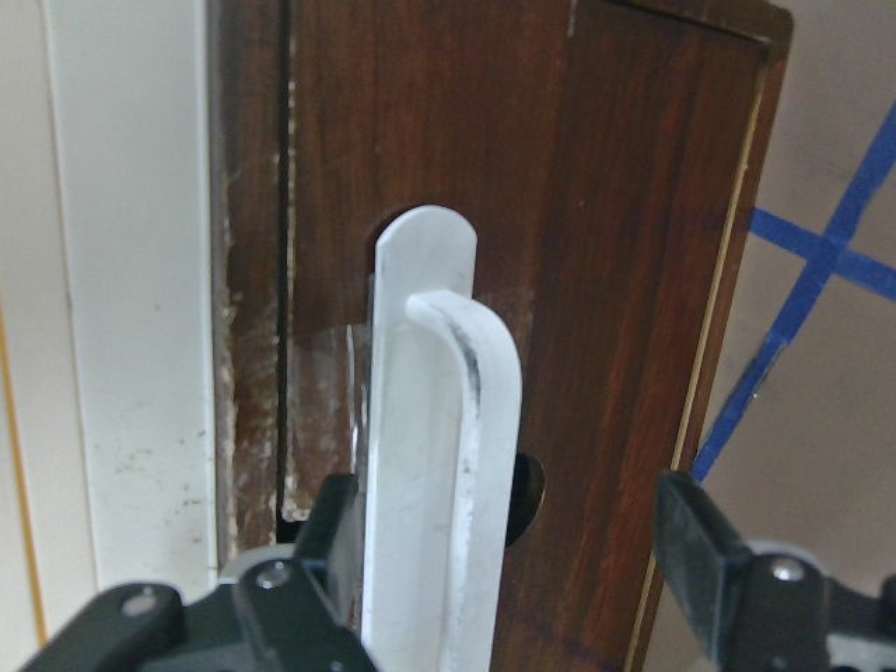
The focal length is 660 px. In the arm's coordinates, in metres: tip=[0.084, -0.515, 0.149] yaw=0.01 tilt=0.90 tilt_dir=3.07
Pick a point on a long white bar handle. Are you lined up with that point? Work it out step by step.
Long white bar handle: at (445, 388)
Spot straight below the gripper: (505, 492)
Error right in the picture ~ -0.022 m
Error up in the picture ~ 0.022 m
Picture right, in the arm's axes = (cos(yaw), sin(yaw)) = (cos(0.01), sin(0.01)) = (1.000, 0.010)
Picture up, in the arm's axes = (-sin(yaw), cos(yaw)) = (-0.010, 1.000)
Move = error right * picture right + error up * picture up = -0.022 * (1.000, 0.010) + 0.022 * (-0.010, 1.000) = (-0.022, 0.022) m
Target = tip + move = (0.084, -0.515) + (-0.022, 0.022) = (0.062, -0.493) m
Distance to move = sqrt((-0.022)**2 + 0.022**2) = 0.031 m
Lined up (within 0.02 m)? 0.031 >= 0.02, so no
